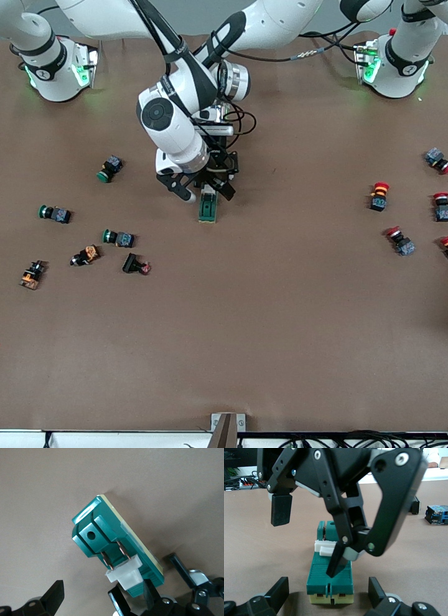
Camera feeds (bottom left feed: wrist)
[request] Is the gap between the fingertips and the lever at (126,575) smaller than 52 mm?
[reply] yep
